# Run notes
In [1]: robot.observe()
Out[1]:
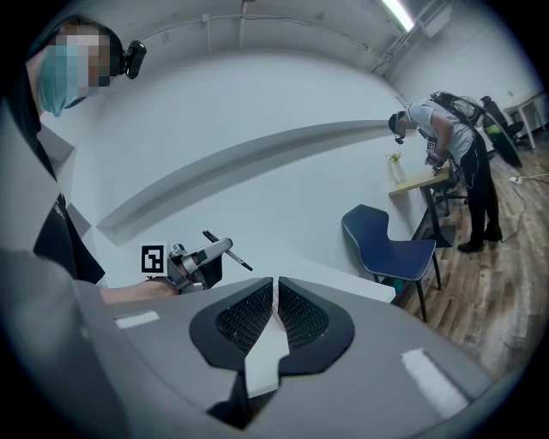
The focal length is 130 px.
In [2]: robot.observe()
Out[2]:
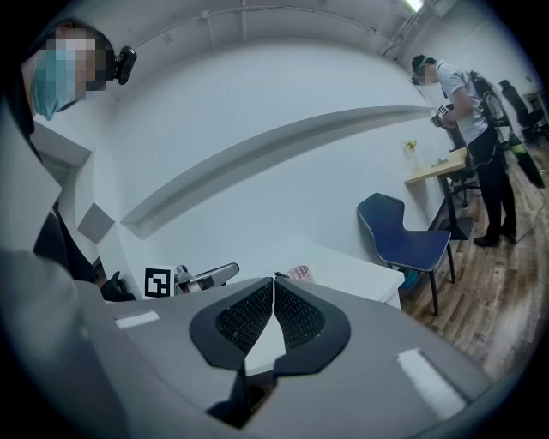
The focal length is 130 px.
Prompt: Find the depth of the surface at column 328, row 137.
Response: about 88.4cm

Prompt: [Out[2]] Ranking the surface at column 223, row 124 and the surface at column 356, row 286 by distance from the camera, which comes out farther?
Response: the surface at column 223, row 124

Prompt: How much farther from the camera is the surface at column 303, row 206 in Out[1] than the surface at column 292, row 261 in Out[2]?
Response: 17.6cm

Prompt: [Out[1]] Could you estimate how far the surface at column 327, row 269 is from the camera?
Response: about 44.6cm

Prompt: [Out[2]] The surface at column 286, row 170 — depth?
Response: about 83.3cm

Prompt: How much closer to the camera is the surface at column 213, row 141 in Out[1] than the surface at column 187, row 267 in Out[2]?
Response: 10.9cm

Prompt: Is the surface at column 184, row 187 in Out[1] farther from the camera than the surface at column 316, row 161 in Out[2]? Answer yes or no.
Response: no

